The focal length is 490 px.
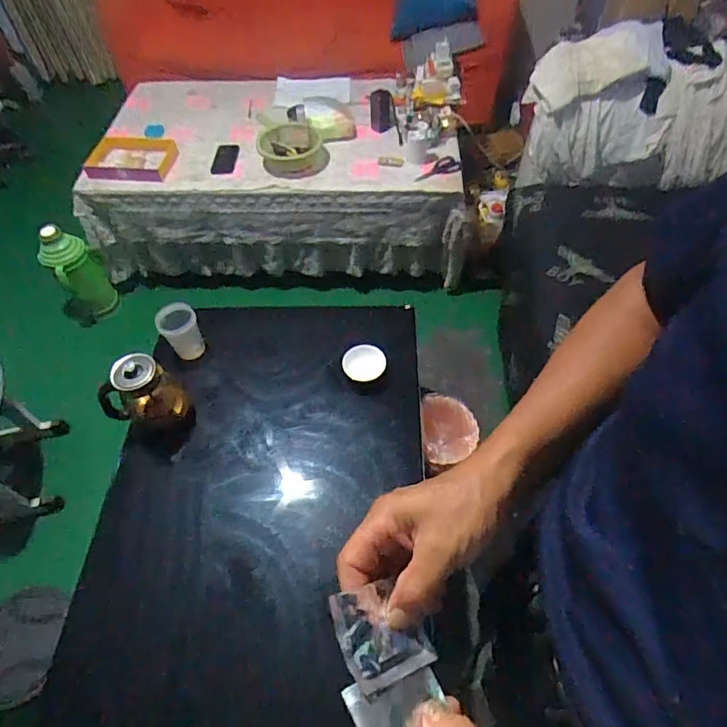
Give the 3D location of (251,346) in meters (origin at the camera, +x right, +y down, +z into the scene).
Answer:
(-0.307, -0.047, 1.342)

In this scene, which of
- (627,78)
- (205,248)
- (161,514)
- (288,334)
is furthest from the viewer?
(205,248)

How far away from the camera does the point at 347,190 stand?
1704 mm

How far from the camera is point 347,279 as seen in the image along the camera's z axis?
202.9 centimetres

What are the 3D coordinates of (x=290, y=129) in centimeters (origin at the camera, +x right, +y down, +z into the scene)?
(-28.1, -90.0, 187.0)

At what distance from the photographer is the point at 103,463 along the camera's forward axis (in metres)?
1.84

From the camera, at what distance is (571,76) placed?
1.49m

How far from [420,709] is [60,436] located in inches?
72.26

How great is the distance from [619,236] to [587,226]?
12.0 centimetres

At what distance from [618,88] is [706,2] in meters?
0.41

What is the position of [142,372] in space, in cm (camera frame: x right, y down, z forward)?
(-48.1, 2.0, 106.3)

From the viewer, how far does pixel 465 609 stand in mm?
417

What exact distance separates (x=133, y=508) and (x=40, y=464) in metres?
0.91

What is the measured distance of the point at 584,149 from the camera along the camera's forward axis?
62.06 inches

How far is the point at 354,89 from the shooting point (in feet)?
6.84

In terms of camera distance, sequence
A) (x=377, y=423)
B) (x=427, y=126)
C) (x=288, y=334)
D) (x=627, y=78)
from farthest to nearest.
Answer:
1. (x=427, y=126)
2. (x=627, y=78)
3. (x=288, y=334)
4. (x=377, y=423)

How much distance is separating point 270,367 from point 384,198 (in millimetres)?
780

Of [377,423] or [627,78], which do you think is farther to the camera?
[627,78]

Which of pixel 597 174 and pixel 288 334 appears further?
pixel 597 174

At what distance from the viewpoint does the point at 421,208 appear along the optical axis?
68.48 inches

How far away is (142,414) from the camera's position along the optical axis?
116.1 cm

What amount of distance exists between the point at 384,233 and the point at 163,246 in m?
0.90

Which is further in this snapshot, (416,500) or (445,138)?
(445,138)
